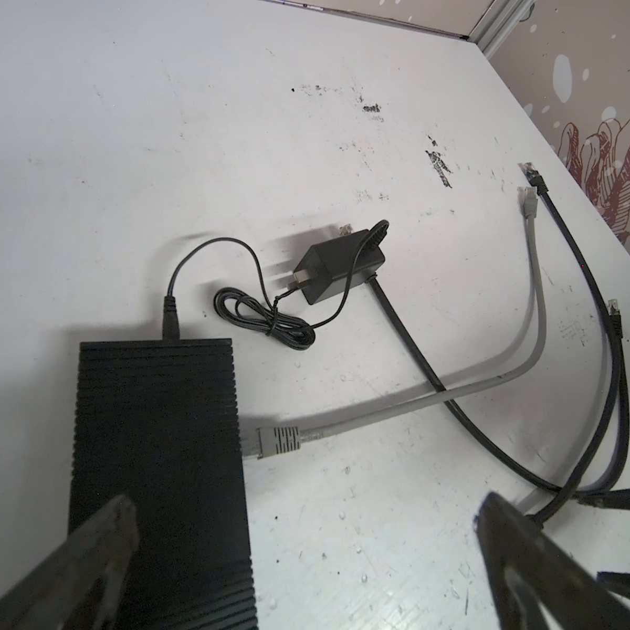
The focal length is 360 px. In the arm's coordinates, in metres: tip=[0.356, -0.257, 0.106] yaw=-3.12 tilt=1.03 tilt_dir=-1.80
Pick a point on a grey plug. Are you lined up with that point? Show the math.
Grey plug: at (276, 442)
Where the gripper would land, going straight down: (236, 516)
Error right in the image ≈ 0.020 m
Error up in the image ≈ 0.031 m
Image right, in the arm's axes = (cos(yaw), sin(yaw)) = (cos(-3.12), sin(-3.12)) = (-1.000, -0.022)
Image up, in the arm's axes = (-sin(yaw), cos(yaw)) = (0.022, -1.000)
Move = error right × image right + error up × image up = 0.020 × (-1.000, -0.022) + 0.031 × (0.022, -1.000) = (-0.019, -0.031) m
New position = tip + move = (0.356, -0.257) + (-0.019, -0.031) = (0.337, -0.288) m
Length of the move = √((-0.019)² + (-0.031)²) = 0.036 m
Lined up (within 0.02 m)? 0.036 ≥ 0.02, so no
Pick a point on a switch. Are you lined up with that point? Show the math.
Switch: at (157, 462)
Where the gripper would land, going straight down: (236, 516)
Error right in the image ≈ -0.034 m
Error up in the image ≈ 0.018 m
Image right, in the arm's axes = (cos(yaw), sin(yaw)) = (cos(-3.12), sin(-3.12)) = (-1.000, -0.022)
Image up, in the arm's axes = (-sin(yaw), cos(yaw)) = (0.022, -1.000)
Move = error right × image right + error up × image up = -0.034 × (-1.000, -0.022) + 0.018 × (0.022, -1.000) = (0.034, -0.017) m
New position = tip + move = (0.356, -0.257) + (0.034, -0.017) = (0.390, -0.274) m
Length of the move = √(0.034² + (-0.017)²) = 0.038 m
Lined up (within 0.02 m)? 0.038 ≥ 0.02, so no
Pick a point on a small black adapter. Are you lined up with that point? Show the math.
Small black adapter: at (338, 268)
Where the gripper would land, going straight down: (236, 516)
Error right in the image ≈ 0.049 m
Error up in the image ≈ 0.124 m
Image right, in the arm's axes = (cos(yaw), sin(yaw)) = (cos(-3.12), sin(-3.12)) = (-1.000, -0.022)
Image up, in the arm's axes = (-sin(yaw), cos(yaw)) = (0.022, -1.000)
Move = error right × image right + error up × image up = 0.049 × (-1.000, -0.022) + 0.124 × (0.022, -1.000) = (-0.046, -0.125) m
New position = tip + move = (0.356, -0.257) + (-0.046, -0.125) = (0.310, -0.382) m
Length of the move = √((-0.046)² + (-0.125)²) = 0.133 m
Lined up (within 0.02 m)? 0.133 ≥ 0.02, so no
